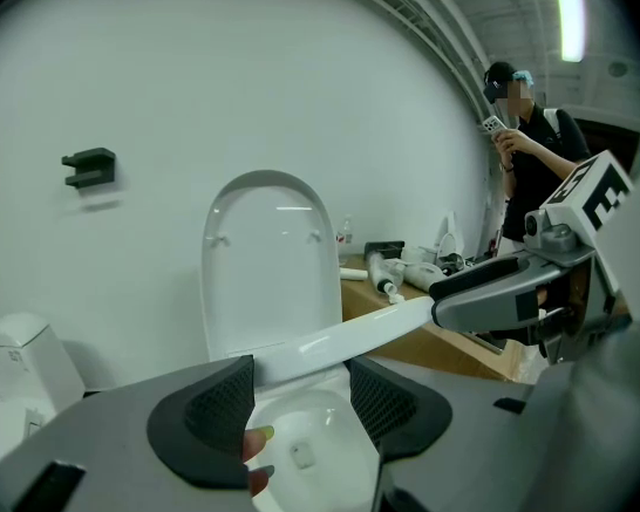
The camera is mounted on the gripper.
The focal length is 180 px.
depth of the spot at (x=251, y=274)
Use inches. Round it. The depth is 17in.
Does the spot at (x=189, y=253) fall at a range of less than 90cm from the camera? Yes.
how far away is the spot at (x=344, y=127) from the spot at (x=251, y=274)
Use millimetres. Around 802mm.
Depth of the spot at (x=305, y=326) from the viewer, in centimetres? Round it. Roughly 51cm from the viewpoint.
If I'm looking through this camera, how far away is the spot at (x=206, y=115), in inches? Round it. I'd say 18in.
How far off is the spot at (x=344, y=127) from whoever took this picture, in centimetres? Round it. Around 76cm.
